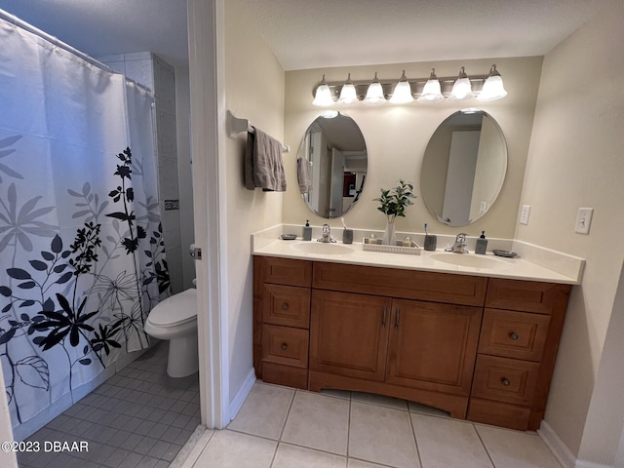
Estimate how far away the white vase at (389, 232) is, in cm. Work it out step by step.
Edges: (390, 222), (388, 244)
True span ≈ 15.8 cm
Apparent span = √((390 − 388)² + (244 − 222)²) = 22 px
Focal length ≈ 270 px
Distance = focal length × true span ÷ apparent span = 270 × 15.8 ÷ 22 = 193.9 cm
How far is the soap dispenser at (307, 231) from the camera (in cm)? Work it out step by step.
Edges: (307, 220), (307, 240)
True span ≈ 15.7 cm
Apparent span = 240 − 220 = 20 px
Distance = focal length × true span ÷ apparent span = 270 × 15.7 ÷ 20 = 211.9 cm
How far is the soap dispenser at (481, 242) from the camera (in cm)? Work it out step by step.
Edges: (483, 230), (479, 254)
True span ≈ 16.3 cm
Apparent span = √((483 − 479)² + (254 − 230)²) = 24 px
Distance = focal length × true span ÷ apparent span = 270 × 16.3 ÷ 24 = 183.4 cm
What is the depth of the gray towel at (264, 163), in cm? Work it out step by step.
Edges: (264, 132), (264, 191)
True span ≈ 31.1 cm
Apparent span = 191 − 132 = 59 px
Distance = focal length × true span ÷ apparent span = 270 × 31.1 ÷ 59 = 142.3 cm
